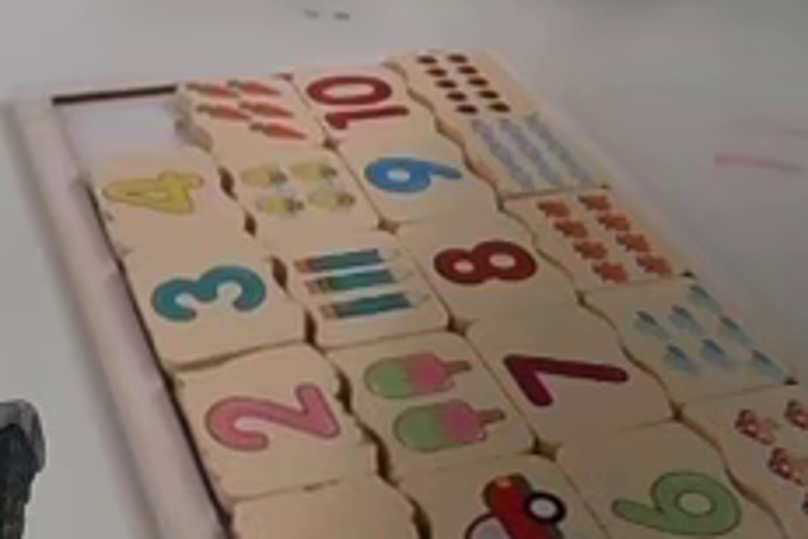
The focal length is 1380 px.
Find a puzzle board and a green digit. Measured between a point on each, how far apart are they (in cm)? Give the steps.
Puzzle board: at (484, 456), depth ~ 23.1 cm
Green digit: at (694, 509), depth ~ 22.5 cm
Difference across the image ~ 3.5 cm
Depth difference = 23.1 - 22.5 = 0.6 cm
Total distance = sqrt(difference across the image**2 + depth difference**2) = sqrt(3.5**2 + 0.6**2) = 3.6 cm
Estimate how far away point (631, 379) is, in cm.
25.2
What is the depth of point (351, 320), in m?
0.260
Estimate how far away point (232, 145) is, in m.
0.312
